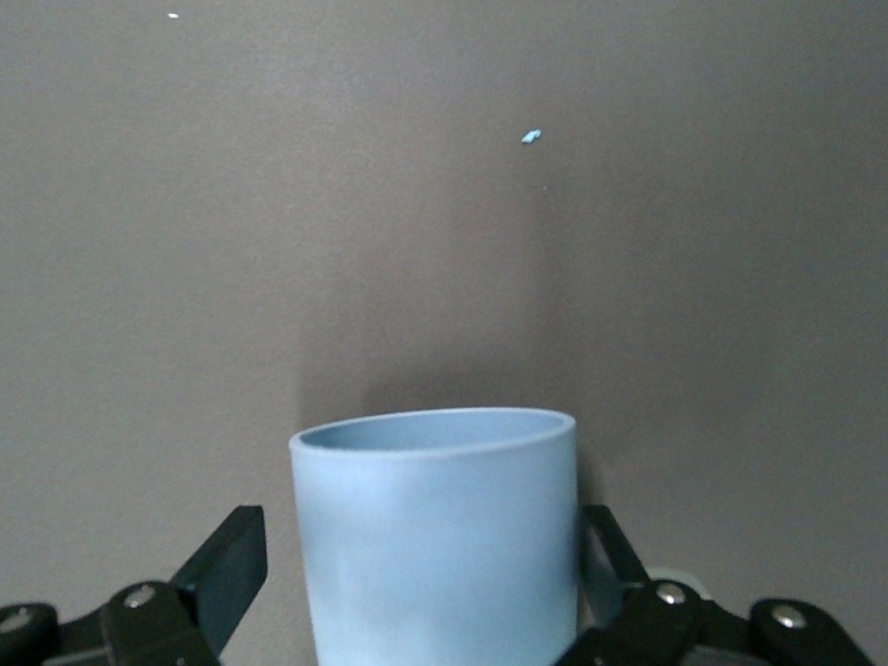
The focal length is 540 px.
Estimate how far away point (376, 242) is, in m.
0.202
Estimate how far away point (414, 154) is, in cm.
20.6
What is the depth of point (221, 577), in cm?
12.4
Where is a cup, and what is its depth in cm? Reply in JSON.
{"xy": [436, 514], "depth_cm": 11.5}
